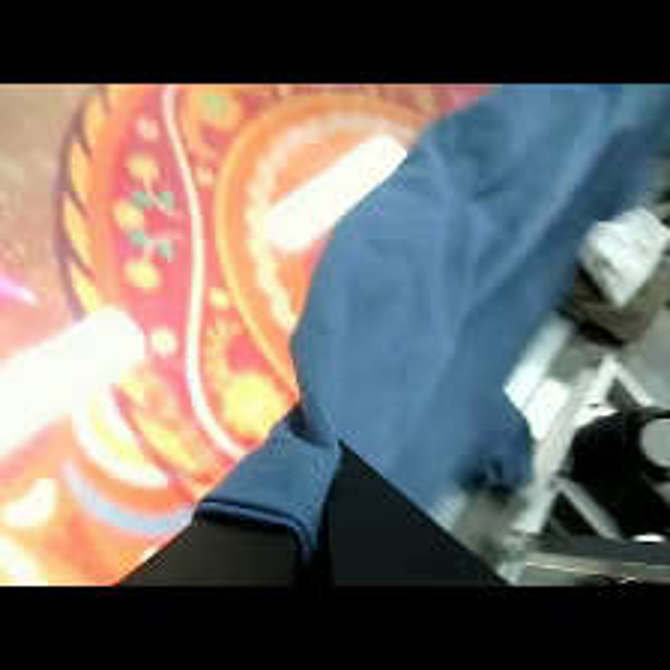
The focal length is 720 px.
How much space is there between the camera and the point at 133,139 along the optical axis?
2.273 ft

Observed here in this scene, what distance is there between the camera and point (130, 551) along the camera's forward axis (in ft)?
1.714

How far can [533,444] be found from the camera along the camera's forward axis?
79.1 cm

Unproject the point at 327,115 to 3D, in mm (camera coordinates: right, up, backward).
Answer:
(18, 279, -865)

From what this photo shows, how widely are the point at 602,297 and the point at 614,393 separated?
12.2 cm

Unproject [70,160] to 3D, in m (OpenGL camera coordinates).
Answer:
(-0.218, 0.168, -0.646)

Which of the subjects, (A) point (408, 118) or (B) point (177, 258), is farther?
(A) point (408, 118)

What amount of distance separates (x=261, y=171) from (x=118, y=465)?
365 mm

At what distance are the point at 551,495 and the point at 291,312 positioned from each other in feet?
1.115

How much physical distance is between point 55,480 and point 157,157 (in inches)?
13.26

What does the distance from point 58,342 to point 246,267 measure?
0.670 feet

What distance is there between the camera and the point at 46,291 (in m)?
0.580

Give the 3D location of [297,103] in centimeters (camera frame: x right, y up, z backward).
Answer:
(-1.7, 28.7, -84.5)

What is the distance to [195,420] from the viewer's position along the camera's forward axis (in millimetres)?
598

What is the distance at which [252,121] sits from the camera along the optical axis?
0.791 m

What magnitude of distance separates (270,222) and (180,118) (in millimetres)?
141

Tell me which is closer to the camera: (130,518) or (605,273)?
(130,518)

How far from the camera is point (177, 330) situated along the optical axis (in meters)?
0.627

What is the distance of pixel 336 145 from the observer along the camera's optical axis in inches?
33.41

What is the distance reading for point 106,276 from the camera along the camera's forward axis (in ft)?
2.017

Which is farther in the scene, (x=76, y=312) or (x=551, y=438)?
(x=551, y=438)
